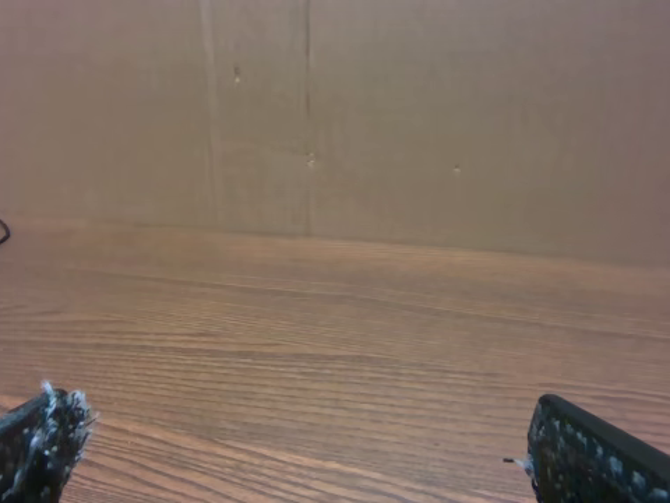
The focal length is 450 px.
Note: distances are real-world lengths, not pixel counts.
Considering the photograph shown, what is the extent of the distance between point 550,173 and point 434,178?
138 millimetres

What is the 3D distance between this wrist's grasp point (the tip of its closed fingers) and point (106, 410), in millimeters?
325

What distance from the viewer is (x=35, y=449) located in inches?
2.92

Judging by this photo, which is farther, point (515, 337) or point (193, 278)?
point (193, 278)

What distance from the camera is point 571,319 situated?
1.559 ft

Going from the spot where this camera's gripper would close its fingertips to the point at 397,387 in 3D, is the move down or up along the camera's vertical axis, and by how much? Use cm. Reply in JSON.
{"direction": "down", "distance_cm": 7.9}

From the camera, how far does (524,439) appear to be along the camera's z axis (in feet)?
1.10

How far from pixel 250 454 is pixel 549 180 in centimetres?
47.0

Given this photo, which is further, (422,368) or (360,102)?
(360,102)

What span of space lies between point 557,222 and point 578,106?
14.2 centimetres

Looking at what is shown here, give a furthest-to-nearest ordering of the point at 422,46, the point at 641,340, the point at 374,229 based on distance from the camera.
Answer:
the point at 374,229, the point at 422,46, the point at 641,340

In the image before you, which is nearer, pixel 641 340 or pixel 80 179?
pixel 641 340

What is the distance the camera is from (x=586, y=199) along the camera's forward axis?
568 mm

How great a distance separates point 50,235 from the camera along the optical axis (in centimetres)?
67.4

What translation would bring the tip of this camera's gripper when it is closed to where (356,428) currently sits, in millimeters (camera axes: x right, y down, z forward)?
(21, 98, 246)

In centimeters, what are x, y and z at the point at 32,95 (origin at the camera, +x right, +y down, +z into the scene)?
(-46.9, -24.2, 67.2)

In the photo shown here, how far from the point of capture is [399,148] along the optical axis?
0.59 m

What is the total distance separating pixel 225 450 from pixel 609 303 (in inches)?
16.82

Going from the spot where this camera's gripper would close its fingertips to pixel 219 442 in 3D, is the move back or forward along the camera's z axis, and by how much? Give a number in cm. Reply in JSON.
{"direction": "forward", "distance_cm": 23.1}

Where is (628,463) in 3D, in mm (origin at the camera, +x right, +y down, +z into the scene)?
(44, 32, 70)

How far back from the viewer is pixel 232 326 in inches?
18.07

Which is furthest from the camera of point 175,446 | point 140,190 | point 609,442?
point 140,190

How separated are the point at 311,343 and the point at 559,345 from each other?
0.23 meters

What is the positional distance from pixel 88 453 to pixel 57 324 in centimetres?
19.6

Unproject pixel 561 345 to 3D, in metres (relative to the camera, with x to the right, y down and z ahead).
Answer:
(0.213, 0.089, 0.436)

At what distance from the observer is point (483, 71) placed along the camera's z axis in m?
0.54

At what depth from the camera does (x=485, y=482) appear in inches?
11.84
